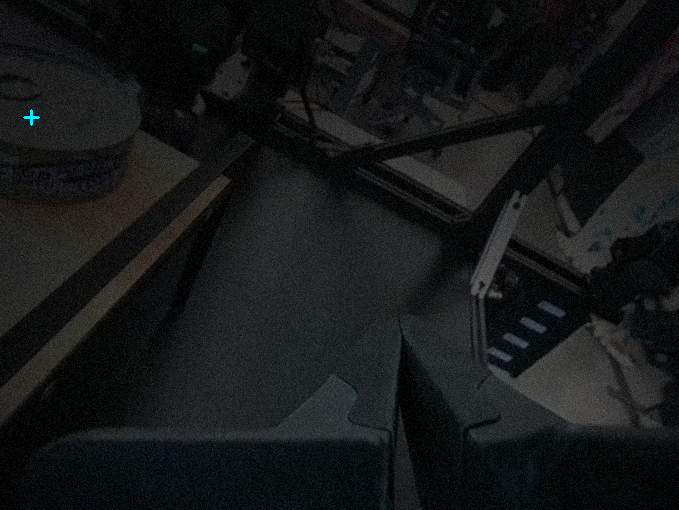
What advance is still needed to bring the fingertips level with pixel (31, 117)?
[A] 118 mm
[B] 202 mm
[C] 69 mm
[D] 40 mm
[A] 118 mm
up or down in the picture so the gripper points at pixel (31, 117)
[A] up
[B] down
[A] up
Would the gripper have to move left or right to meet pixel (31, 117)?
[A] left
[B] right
[A] left
